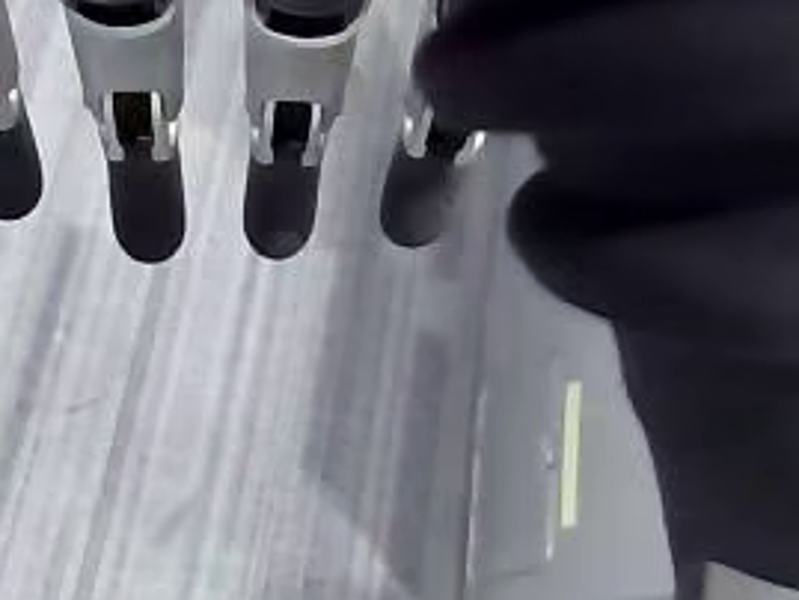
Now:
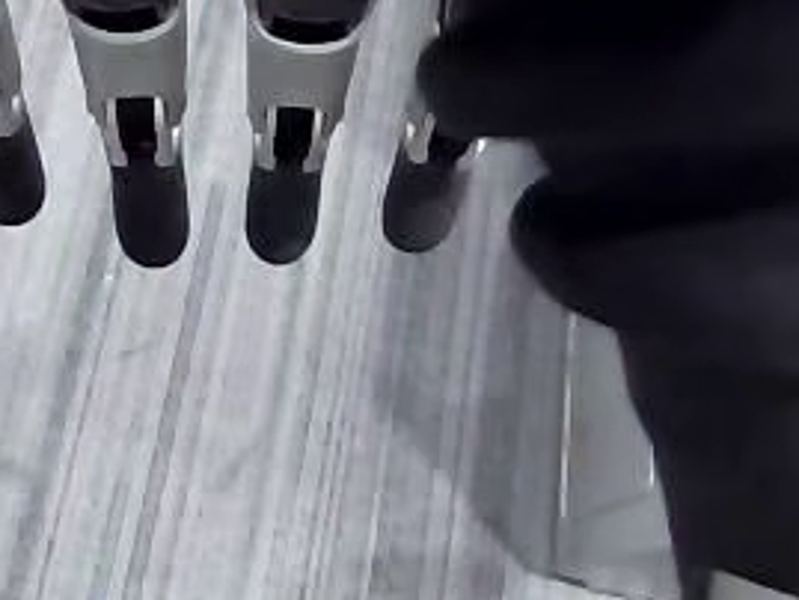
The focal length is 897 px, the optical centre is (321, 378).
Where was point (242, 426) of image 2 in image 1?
[182, 482]
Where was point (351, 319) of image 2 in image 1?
[289, 385]
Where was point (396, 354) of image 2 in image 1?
[328, 420]
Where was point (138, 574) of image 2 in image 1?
out of view
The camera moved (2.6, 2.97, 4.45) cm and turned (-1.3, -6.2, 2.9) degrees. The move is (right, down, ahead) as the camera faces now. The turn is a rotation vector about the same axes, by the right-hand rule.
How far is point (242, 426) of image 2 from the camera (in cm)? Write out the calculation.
Same point in image 1: (182, 482)
Lens distortion: small
Without the rotation = (182, 482) rotated by (1.3, 6.2, -2.9) degrees = (285, 465)
Parallax in x = 285 − 242 = 43 px
Pixels from centre = 285 − 321 = -36 px
Depth = (focal length × move right − pixels from centre × move ahead) ÷ parallax = (897 × 2.6 − (-36) × 4.45) ÷ 43 = (2332.2 − (-160.2)) ÷ 43 = 2492.4 ÷ 43 = 58.0 cm
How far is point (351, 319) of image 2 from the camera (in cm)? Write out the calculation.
Same point in image 1: (289, 385)
Lens distortion: small
Without the rotation = (289, 385) rotated by (1.3, 6.2, -2.9) degrees = (386, 364)
Parallax in y = 364 − 319 = 45 px
Pixels from centre = 364 − 378 = -14 px
Depth = (focal length × move down − pixels from centre × move ahead) ÷ parallax = (897 × 2.97 − (-14) × 4.45) ÷ 45 = (2664.09 − (-62.3)) ÷ 45 = 2726.39 ÷ 45 = 60.6 cm
